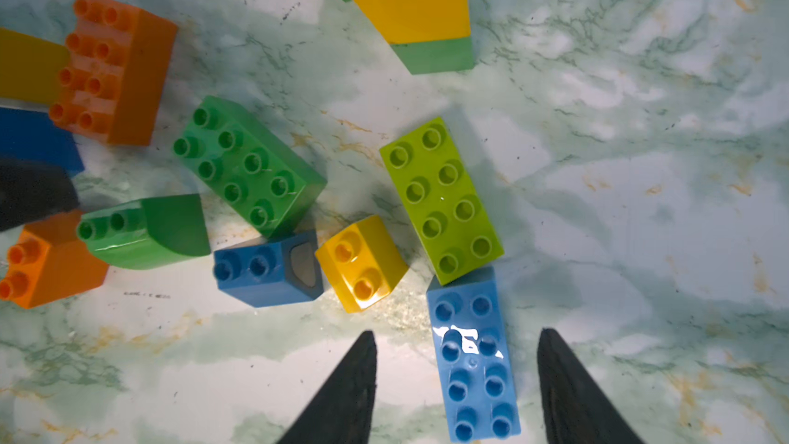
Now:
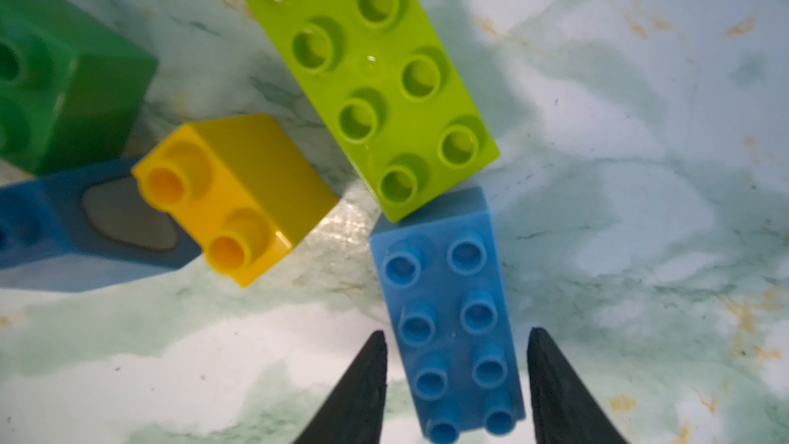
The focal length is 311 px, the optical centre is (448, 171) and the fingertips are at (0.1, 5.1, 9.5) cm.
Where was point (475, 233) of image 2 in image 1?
[486, 292]
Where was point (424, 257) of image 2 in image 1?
[457, 305]
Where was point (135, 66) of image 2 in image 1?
[318, 185]
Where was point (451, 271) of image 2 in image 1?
[471, 315]
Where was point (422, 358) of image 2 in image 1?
[452, 374]
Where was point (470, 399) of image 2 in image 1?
[482, 408]
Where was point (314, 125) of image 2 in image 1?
[401, 223]
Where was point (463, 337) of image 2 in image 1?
[478, 361]
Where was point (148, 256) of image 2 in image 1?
[305, 289]
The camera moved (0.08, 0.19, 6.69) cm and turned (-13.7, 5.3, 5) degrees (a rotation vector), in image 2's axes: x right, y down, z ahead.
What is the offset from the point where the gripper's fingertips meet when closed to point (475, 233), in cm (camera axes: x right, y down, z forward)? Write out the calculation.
In image 1: (486, 292)
Lens distortion: small, but non-square pixels can throw off triangulation
Depth: about 7.6 cm
Right of the camera = (x - centre x) * depth / focal length = (475 - 448) * 7.6 / 311 = 0.7 cm
Down from the camera = (y - centre y) * depth / focal length = (233 - 171) * 7.6 / 311 = 1.5 cm
Offset = (right, down, depth) - fingertips = (0.7, 1.5, 7.6) - (0.1, 5.1, 9.5) = (0.6, -3.6, -1.9) cm
Between the fingers? no
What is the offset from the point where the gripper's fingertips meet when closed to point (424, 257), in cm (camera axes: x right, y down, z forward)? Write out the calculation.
In image 1: (457, 305)
Lens distortion: small, but non-square pixels can throw off triangulation
Depth: about 7.7 cm
Right of the camera = (x - centre x) * depth / focal length = (424 - 448) * 7.7 / 311 = -0.6 cm
Down from the camera = (y - centre y) * depth / focal length = (257 - 171) * 7.7 / 311 = 2.1 cm
Offset = (right, down, depth) - fingertips = (-0.6, 2.1, 7.7) - (0.1, 5.1, 9.5) = (-0.7, -3.0, -1.8) cm
Between the fingers? no
